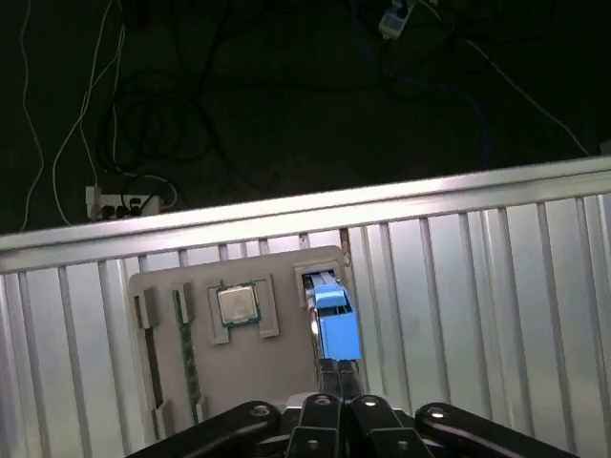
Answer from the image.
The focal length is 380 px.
Q1. Suppose a radar at the camera lens pinged once. Would the echo off the thin green memory stick at (x=188, y=356) arrive before the echo off the disk at (x=334, y=323)?
A1. No.

Q2. To move the thin green memory stick at (x=188, y=356) to the centre of the picture, should it be slid right or left?
A2. Right.

Q3. If the disk at (x=334, y=323) were nudged slightly leftward in the image, would it get farther sideways from the thin green memory stick at (x=188, y=356)?
A3. No.

Q4. After rotating the picture half a turn, is the square silver processor chip at (x=236, y=305) on the left or right of the disk at (x=334, y=323)?
A4. Right.

Q5. Is the sign of range_to(the thin green memory stick at (x=188, y=356)) minus range_to(the disk at (x=334, y=323)) negative or positive?
A5. Positive.

